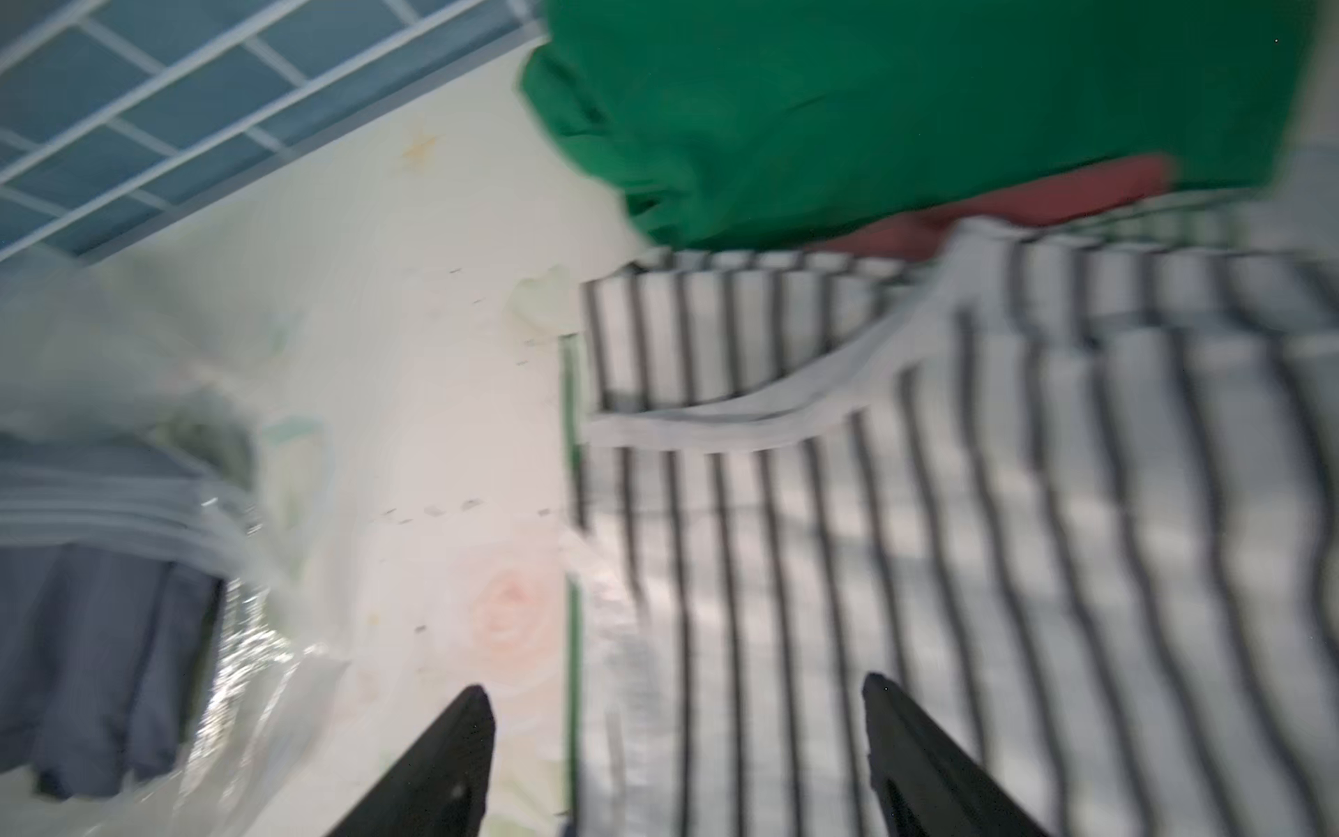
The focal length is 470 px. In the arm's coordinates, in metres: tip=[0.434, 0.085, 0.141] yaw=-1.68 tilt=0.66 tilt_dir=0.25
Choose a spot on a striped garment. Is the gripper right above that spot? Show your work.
Striped garment: at (1011, 503)
Where the gripper would land: (743, 600)
Offset right in the image ≈ 0.099 m
Offset up in the image ≈ 0.037 m
Image right, in the arm's axes = (cos(yaw), sin(yaw)) = (cos(-1.68), sin(-1.68)) = (-0.109, -0.994)
Image up, in the arm's axes = (-sin(yaw), cos(yaw)) = (0.994, -0.109)
Move = offset right * image right + offset up * image up = 0.099 * (-0.109, -0.994) + 0.037 * (0.994, -0.109) = (0.026, -0.102) m
Target = tip + move = (0.434, 0.085) + (0.026, -0.102) = (0.460, -0.017) m
Distance to move = sqrt(0.026^2 + (-0.102)^2) = 0.105 m
Lined up (within 0.02 m)? 0.105 >= 0.02, so no
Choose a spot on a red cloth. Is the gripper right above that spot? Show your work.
Red cloth: at (1099, 187)
Where the gripper would land: (743, 600)
Offset right in the image ≈ 0.139 m
Offset up in the image ≈ 0.149 m
Image right, in the arm's axes = (cos(yaw), sin(yaw)) = (cos(-1.68), sin(-1.68)) = (-0.109, -0.994)
Image up, in the arm's axes = (-sin(yaw), cos(yaw)) = (0.994, -0.109)
Move = offset right * image right + offset up * image up = 0.139 * (-0.109, -0.994) + 0.149 * (0.994, -0.109) = (0.133, -0.154) m
Target = tip + move = (0.434, 0.085) + (0.133, -0.154) = (0.567, -0.069) m
Distance to move = sqrt(0.133^2 + (-0.154)^2) = 0.203 m
Lined up (within 0.02 m)? 0.203 >= 0.02, so no
